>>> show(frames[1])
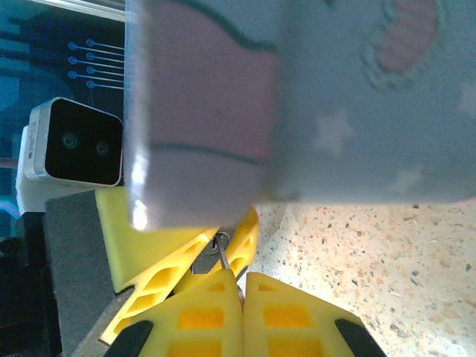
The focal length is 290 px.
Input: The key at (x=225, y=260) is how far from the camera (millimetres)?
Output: As far as I can tell, the key at (x=225, y=260) is 113 mm from the camera.
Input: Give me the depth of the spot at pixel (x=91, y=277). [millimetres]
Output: The distance between the lens and the spot at pixel (x=91, y=277) is 89 mm.
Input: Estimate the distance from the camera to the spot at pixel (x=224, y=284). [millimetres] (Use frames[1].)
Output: Seen from the camera, the spot at pixel (x=224, y=284) lies at a depth of 82 mm.
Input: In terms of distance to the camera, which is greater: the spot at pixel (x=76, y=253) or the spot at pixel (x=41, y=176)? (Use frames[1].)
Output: Depth comparison of the spot at pixel (x=76, y=253) and the spot at pixel (x=41, y=176): the farther is the spot at pixel (x=41, y=176).
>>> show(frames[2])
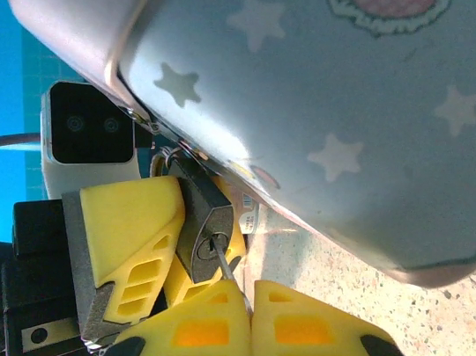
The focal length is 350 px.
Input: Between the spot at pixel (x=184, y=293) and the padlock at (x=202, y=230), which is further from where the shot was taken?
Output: Comparing how far the padlock at (x=202, y=230) and the spot at pixel (x=184, y=293) are from the camera, the farther is the spot at pixel (x=184, y=293).
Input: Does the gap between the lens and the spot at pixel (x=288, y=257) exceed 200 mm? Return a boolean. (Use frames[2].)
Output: True
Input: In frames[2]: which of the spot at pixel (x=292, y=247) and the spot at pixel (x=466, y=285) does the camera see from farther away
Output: Of the two, the spot at pixel (x=292, y=247) and the spot at pixel (x=466, y=285), the farther is the spot at pixel (x=292, y=247).
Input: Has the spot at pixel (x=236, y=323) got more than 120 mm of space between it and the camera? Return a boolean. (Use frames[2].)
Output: False
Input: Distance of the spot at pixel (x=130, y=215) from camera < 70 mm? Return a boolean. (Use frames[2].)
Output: False
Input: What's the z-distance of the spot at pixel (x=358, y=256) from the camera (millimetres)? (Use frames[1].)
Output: The spot at pixel (x=358, y=256) is at a depth of 115 mm.
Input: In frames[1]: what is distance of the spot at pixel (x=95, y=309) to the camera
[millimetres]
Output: The distance from the camera to the spot at pixel (x=95, y=309) is 86 mm.
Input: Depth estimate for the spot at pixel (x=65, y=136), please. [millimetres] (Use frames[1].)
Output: From where the picture was taken, the spot at pixel (x=65, y=136) is about 153 mm away.
